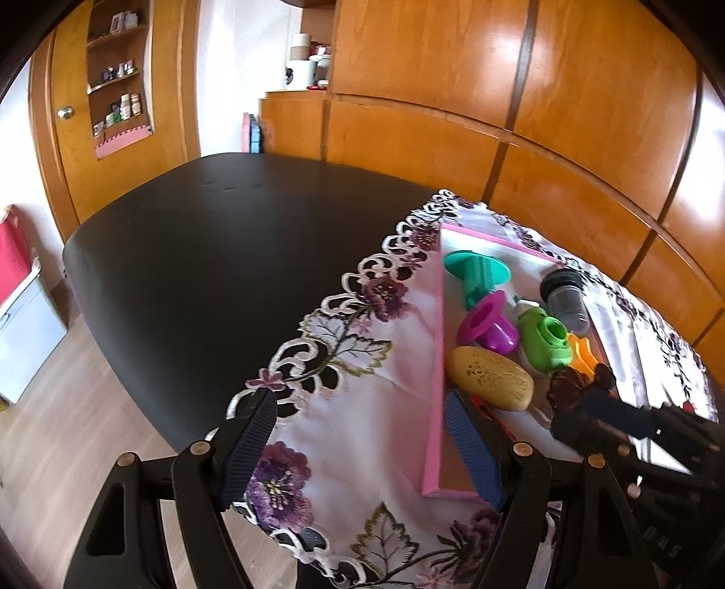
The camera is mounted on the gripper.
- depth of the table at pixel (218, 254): 11.6 inches
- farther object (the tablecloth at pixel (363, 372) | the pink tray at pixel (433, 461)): the tablecloth
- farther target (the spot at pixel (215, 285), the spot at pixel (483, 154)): the spot at pixel (483, 154)
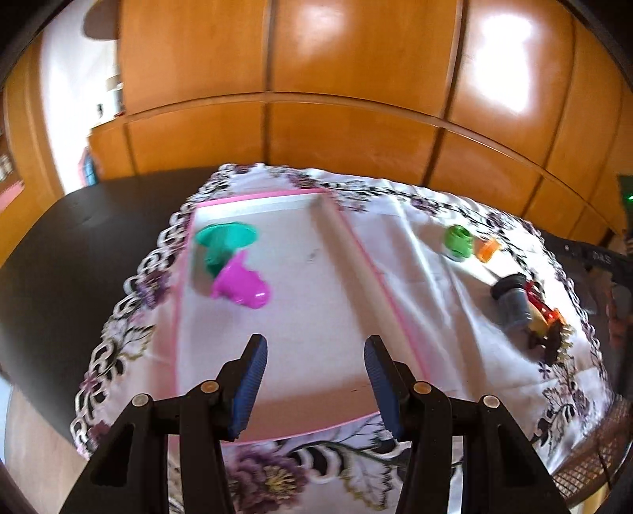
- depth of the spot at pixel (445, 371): 7.6 inches
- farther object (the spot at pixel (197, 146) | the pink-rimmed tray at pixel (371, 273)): the spot at pixel (197, 146)
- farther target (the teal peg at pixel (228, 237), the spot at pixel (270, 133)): the spot at pixel (270, 133)
